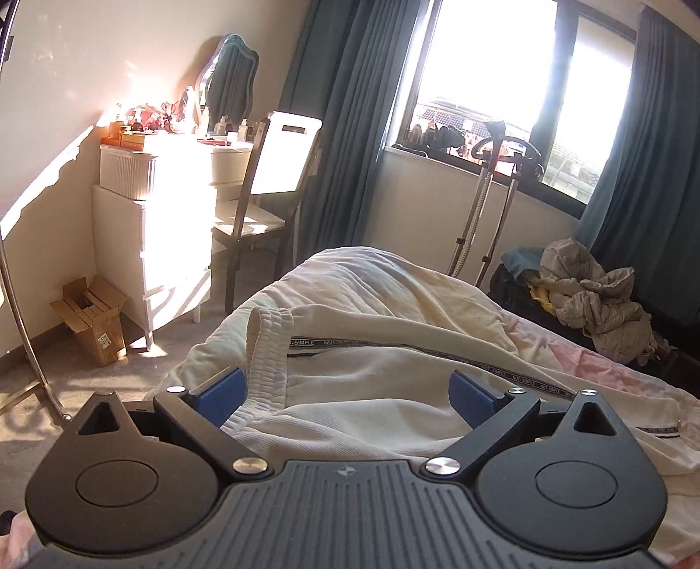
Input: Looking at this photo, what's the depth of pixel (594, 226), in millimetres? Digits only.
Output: 1307
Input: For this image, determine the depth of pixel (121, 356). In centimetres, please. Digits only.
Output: 102.7
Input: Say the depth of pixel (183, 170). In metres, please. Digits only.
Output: 0.913
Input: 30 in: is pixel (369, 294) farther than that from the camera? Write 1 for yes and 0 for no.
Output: 0
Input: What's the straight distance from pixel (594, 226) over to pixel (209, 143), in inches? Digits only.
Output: 72.1
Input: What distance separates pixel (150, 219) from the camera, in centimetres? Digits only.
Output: 86.0
